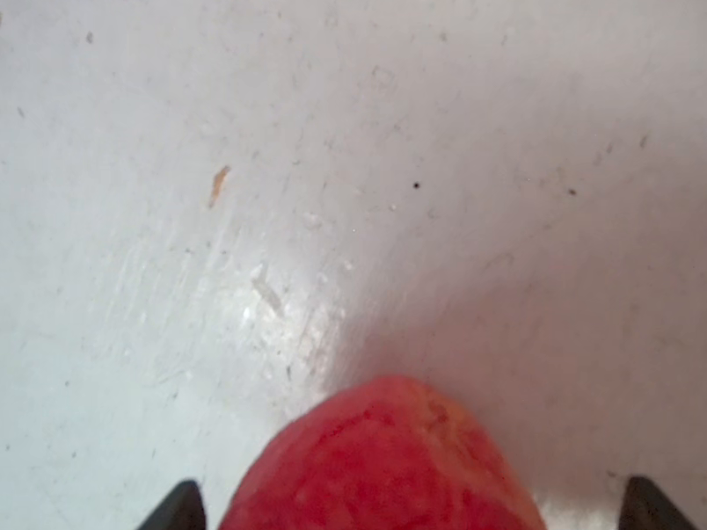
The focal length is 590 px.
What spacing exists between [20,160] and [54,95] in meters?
0.017

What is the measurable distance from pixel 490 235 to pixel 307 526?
5.5cm

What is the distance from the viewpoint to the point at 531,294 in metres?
0.110

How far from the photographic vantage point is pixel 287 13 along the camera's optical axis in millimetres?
112

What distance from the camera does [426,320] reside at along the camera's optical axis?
118mm

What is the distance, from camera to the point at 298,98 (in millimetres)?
115

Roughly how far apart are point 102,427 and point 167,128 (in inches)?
2.67

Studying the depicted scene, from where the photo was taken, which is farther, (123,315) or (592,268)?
(123,315)

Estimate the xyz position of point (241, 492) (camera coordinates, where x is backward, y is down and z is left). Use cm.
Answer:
(-9.4, 3.0, 1.6)

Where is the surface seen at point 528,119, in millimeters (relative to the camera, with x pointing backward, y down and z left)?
(-102, -25, -32)

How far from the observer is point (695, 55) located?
91mm

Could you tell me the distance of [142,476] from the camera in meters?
0.149

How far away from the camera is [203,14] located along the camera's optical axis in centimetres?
11.8

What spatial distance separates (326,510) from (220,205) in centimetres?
6.5

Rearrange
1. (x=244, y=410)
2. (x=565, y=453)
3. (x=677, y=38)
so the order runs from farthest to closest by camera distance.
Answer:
(x=244, y=410), (x=565, y=453), (x=677, y=38)

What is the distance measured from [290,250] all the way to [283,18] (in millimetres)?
44

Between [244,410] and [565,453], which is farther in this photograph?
[244,410]

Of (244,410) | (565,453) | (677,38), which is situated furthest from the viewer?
(244,410)

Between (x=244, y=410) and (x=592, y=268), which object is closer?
(x=592, y=268)

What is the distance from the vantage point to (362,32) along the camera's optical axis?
10.8 centimetres

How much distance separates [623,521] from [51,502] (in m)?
0.132

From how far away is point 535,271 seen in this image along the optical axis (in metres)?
0.108

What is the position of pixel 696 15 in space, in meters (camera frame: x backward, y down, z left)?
(-0.089, -0.039, -0.058)
